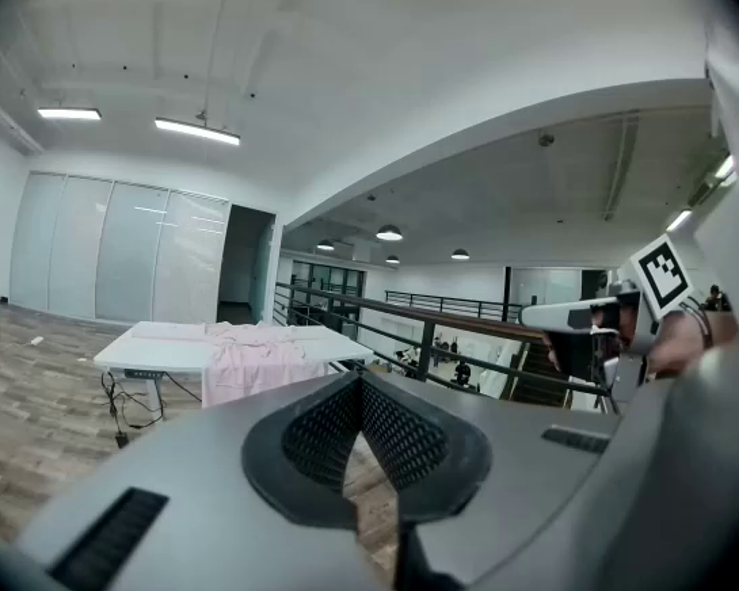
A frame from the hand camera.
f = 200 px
* **how much farther point column 294, row 136 is than point column 421, row 145:** 5 ft
* **point column 186, row 269 to point column 461, row 320 straight line:** 13 ft
* **point column 190, row 346 to point column 305, row 100 dist:** 11 ft
